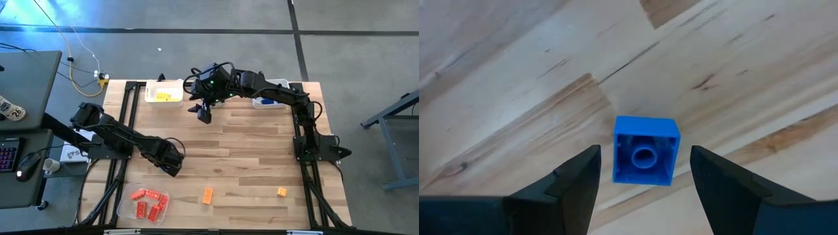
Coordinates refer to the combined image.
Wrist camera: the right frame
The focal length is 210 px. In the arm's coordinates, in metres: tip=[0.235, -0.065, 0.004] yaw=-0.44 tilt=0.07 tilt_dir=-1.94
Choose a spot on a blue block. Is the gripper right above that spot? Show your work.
Blue block: at (644, 151)
Going straight down, the gripper lands at: (649, 153)
Offset right in the image ≈ -0.002 m
Offset up in the image ≈ -0.002 m
Image right, in the arm's axes = (cos(yaw), sin(yaw)) = (cos(-0.44), sin(-0.44)) = (0.905, -0.426)
Image up, in the arm's axes = (-sin(yaw), cos(yaw)) = (0.426, 0.905)
Move = offset right × image right + offset up × image up = -0.002 × (0.905, -0.426) + (-0.002) × (0.426, 0.905) = (-0.003, -0.001) m
Target = tip + move = (0.235, -0.065) + (-0.003, -0.001) = (0.232, -0.066) m
Distance to move = √((-0.003)² + (-0.001)²) = 0.003 m
Lined up (within 0.02 m)? 0.003 < 0.02, so yes
